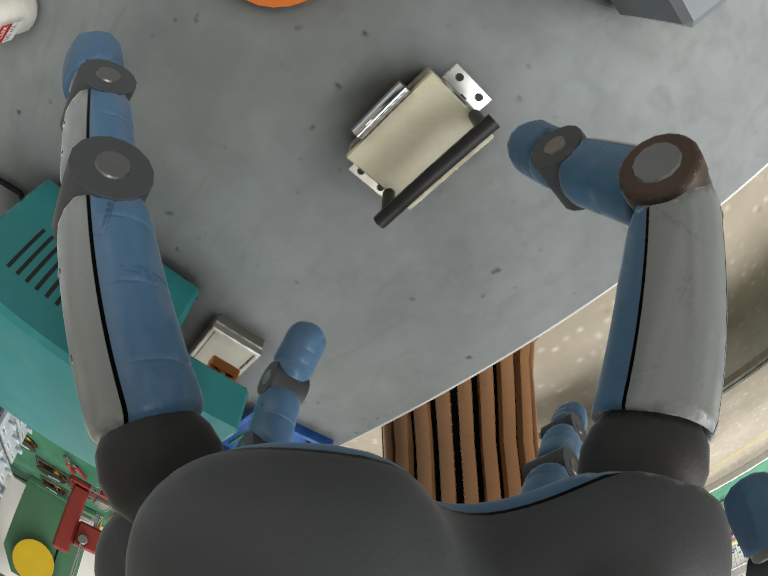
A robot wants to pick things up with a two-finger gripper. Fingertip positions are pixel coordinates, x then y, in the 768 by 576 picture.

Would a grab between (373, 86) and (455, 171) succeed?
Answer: Yes

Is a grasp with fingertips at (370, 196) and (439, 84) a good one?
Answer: No

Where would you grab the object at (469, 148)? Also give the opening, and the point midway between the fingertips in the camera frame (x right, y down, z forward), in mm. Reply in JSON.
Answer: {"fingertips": [[363, 96], [453, 171]], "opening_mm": 77, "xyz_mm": [17, -97, 237]}

